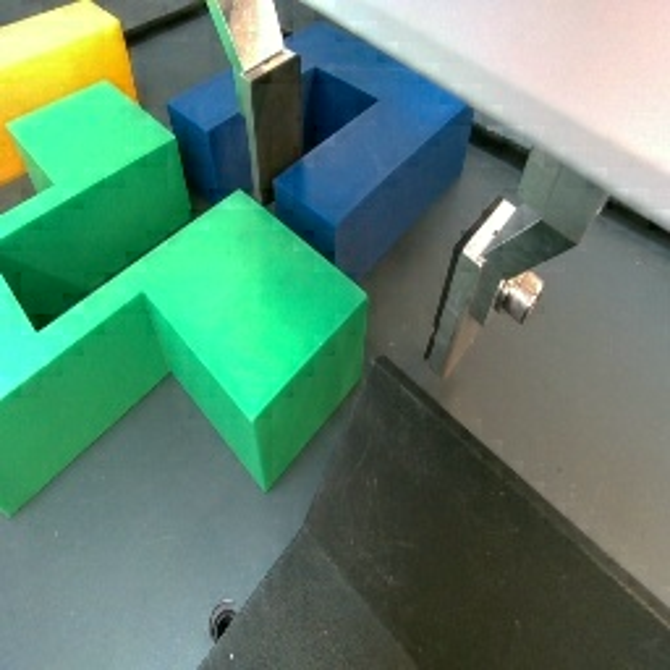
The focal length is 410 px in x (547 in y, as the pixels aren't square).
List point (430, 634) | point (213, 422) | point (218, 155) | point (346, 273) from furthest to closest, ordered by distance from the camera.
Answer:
1. point (218, 155)
2. point (346, 273)
3. point (213, 422)
4. point (430, 634)

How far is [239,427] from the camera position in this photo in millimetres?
110

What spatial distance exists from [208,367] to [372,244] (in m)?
0.08

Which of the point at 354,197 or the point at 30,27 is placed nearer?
the point at 354,197

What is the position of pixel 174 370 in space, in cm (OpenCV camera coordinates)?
(-5.1, 0.8, 13.8)

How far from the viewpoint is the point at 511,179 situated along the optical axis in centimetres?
20.4

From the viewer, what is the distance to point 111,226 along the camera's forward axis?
16.0cm

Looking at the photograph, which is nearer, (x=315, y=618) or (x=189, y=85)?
(x=315, y=618)

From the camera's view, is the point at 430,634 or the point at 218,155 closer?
the point at 430,634

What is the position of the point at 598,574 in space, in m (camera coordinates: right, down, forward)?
(0.050, 0.033, 0.074)

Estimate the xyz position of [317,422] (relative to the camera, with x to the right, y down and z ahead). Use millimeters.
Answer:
(-3, 20, 130)

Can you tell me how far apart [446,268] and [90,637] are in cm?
15.1

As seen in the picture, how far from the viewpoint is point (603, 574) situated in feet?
0.24

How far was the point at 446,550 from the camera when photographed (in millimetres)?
89

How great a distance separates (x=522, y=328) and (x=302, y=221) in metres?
0.09

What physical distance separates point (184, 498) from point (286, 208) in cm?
8.2

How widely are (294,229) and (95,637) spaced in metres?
0.11

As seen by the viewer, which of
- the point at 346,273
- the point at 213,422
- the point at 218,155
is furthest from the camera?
the point at 218,155

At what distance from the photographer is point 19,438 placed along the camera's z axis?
0.359 feet

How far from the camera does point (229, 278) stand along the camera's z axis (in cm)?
12.3

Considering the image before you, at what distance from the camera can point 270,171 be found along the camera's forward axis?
167mm

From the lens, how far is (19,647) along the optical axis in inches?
3.97
